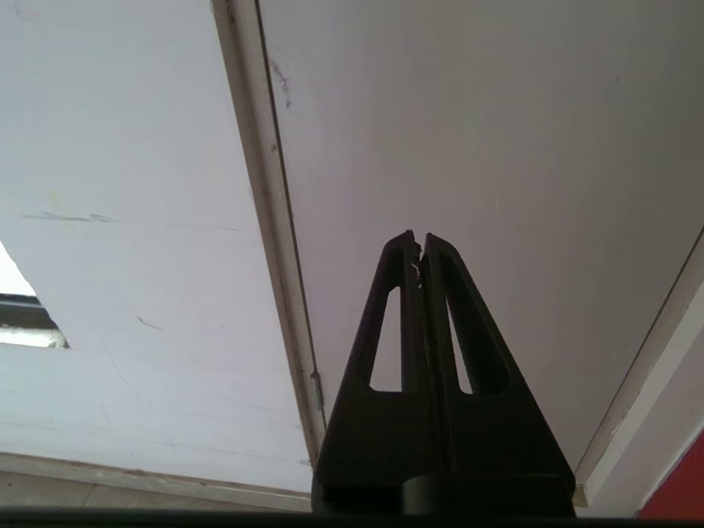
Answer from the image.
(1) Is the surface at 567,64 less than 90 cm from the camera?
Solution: yes
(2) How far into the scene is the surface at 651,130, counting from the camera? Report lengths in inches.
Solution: It's 18.6 in away.
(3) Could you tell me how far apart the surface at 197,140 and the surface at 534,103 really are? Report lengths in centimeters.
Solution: About 36.1 cm.
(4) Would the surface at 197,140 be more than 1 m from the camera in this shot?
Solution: no
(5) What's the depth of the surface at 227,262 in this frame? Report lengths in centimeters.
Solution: Close to 65.5 cm.
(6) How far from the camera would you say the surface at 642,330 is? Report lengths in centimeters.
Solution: 64.6 cm from the camera.
